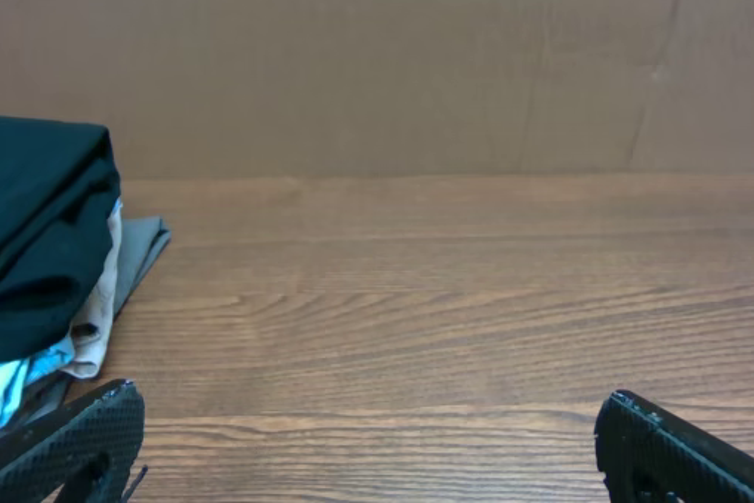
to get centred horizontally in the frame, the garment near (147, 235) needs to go right.
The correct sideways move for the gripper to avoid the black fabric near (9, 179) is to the right.
